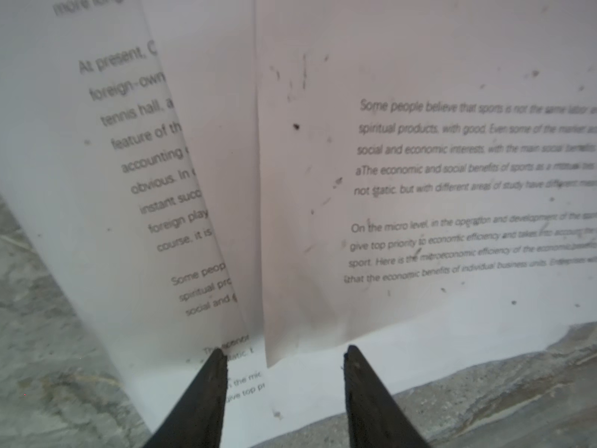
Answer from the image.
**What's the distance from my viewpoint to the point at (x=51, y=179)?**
0.069 meters

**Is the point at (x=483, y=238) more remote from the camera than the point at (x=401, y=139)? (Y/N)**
Y

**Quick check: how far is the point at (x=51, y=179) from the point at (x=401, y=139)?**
0.112 meters

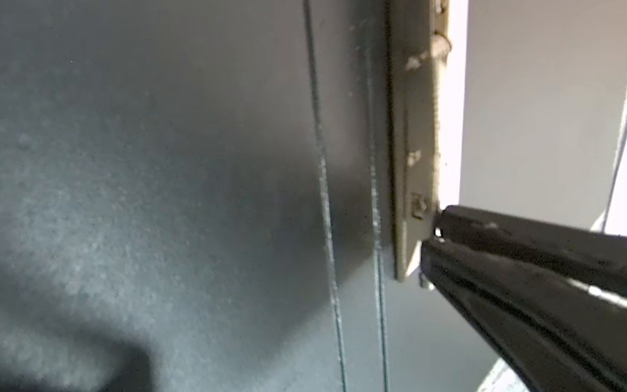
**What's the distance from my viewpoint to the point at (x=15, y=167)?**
0.061 meters

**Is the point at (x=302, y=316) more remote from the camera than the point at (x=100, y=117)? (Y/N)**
Y

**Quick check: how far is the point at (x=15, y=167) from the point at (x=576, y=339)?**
0.109 meters

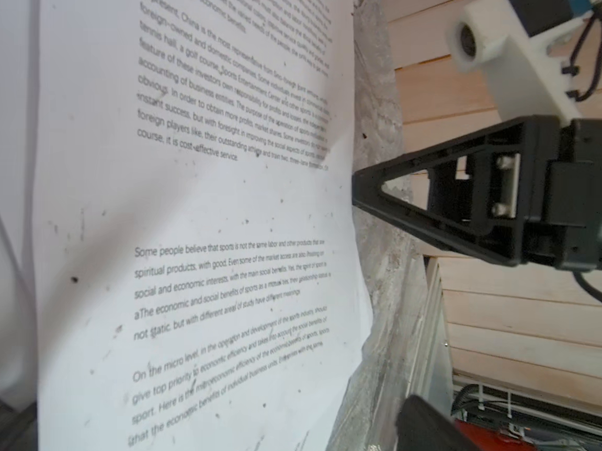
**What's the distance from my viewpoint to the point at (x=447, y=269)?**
0.610 meters

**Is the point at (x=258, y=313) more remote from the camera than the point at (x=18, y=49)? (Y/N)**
Y

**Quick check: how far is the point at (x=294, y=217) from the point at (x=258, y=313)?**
0.057 meters

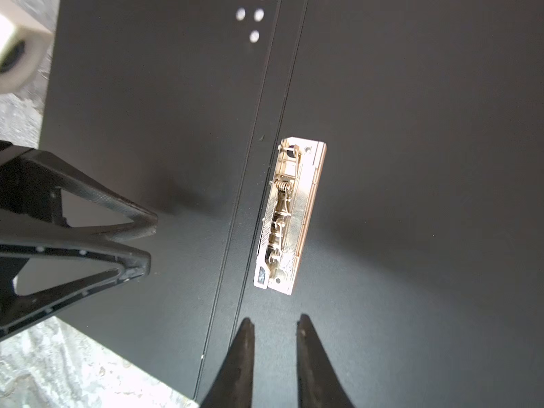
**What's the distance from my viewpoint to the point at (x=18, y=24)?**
0.094 meters

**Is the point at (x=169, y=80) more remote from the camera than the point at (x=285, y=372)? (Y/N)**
Y

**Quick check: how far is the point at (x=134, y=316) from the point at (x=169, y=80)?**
0.193 meters

